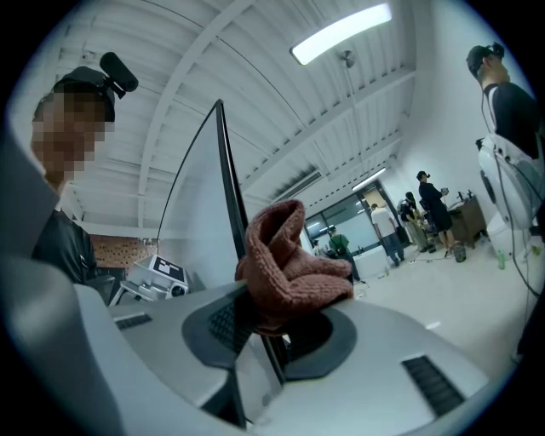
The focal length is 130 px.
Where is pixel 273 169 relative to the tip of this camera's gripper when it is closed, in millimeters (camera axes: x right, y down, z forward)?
(53, -823, 1919)

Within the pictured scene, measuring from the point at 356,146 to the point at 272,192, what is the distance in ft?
7.028

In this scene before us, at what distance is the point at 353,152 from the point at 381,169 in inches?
41.88

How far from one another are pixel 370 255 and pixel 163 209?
15.203 feet

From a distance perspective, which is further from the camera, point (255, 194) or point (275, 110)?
point (255, 194)

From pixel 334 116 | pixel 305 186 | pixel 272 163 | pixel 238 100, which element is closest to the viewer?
pixel 238 100

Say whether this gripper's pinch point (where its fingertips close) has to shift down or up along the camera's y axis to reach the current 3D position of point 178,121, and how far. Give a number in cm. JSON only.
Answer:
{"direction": "up", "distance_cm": 107.8}

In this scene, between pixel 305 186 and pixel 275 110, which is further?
pixel 305 186

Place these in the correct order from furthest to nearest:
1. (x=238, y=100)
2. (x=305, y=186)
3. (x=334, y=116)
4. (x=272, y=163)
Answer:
(x=305, y=186), (x=272, y=163), (x=334, y=116), (x=238, y=100)

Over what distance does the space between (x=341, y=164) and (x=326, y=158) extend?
0.643 m

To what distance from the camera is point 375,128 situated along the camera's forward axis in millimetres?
1813

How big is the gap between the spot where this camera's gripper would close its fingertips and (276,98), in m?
1.737

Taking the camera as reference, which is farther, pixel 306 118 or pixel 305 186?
pixel 305 186

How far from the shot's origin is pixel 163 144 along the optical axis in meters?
1.159

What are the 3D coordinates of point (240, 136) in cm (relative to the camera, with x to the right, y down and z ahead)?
(-39.5, -103.7, 149.7)

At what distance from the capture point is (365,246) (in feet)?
11.315

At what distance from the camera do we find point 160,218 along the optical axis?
2403 millimetres

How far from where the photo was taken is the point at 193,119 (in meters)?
1.077

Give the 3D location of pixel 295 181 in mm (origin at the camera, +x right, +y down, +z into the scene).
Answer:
(555, -792, 2877)

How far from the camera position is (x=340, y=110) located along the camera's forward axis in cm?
131.8

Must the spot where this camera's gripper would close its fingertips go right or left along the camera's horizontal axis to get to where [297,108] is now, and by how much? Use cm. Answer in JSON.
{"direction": "right", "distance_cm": 34.4}

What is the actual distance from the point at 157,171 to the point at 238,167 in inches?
49.27

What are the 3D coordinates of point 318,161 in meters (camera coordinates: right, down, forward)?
(0.960, -1.120, 2.422)

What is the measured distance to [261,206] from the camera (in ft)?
11.401

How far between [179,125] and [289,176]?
6.913 feet

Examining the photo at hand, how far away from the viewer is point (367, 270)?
2454mm

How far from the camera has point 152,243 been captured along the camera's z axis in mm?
2183
